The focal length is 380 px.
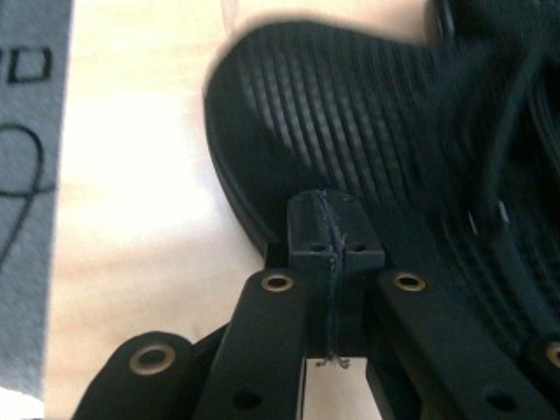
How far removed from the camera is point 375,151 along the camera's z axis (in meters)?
0.138

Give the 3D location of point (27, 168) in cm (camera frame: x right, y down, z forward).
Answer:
(-55.7, -9.1, 83.9)

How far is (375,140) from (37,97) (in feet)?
3.285

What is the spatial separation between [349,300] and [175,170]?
110 mm

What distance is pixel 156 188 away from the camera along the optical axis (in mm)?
165

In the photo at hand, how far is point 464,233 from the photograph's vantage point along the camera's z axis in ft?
0.412

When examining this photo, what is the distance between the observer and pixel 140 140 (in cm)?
17.3

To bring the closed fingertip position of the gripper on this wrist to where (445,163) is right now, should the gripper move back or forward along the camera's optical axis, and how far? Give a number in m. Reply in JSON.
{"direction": "forward", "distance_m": 0.024}

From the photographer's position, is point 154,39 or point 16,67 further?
point 16,67

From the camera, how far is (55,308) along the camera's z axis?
148mm

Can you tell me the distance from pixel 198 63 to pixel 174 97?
2.2 cm

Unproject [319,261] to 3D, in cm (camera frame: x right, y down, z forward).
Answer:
(0.9, 1.1, 8.2)

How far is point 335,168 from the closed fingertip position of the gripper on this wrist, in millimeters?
33

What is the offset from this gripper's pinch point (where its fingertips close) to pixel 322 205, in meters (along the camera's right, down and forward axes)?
(0.001, -0.009, -0.009)

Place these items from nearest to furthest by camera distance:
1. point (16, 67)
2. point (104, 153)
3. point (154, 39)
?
point (104, 153) < point (154, 39) < point (16, 67)

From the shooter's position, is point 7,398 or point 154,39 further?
point 7,398

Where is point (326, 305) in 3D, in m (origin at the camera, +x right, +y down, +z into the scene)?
(0.010, 0.021, 0.084)

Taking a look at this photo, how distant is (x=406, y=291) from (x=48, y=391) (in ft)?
0.448

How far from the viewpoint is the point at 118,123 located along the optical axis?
6.94 inches

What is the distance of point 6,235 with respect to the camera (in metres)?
0.797

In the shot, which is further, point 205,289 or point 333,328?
point 205,289

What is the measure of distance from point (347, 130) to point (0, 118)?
1015 mm

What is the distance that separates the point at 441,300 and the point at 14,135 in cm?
103.4

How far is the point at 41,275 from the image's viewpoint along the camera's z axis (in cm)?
77.4

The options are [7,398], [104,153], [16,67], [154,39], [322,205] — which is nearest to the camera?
[322,205]

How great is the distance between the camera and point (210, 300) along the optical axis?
0.148m

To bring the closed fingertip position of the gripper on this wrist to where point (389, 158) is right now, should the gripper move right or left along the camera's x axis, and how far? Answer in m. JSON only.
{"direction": "right", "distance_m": 0.029}
